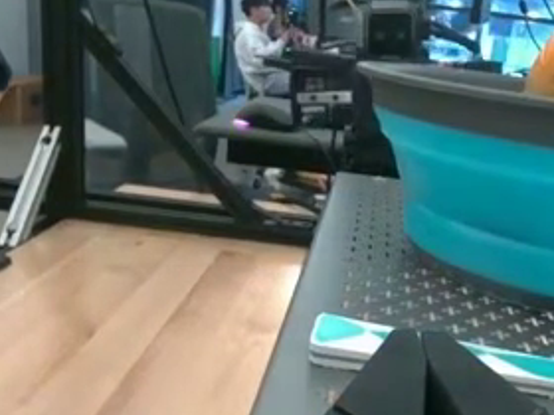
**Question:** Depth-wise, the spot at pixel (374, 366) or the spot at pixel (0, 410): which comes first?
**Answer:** The spot at pixel (374, 366).

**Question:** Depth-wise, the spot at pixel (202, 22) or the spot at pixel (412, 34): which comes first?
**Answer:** The spot at pixel (412, 34).

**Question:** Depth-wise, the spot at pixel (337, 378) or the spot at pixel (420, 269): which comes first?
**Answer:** The spot at pixel (337, 378).

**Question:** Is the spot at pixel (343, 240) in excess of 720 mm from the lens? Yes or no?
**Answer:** No.

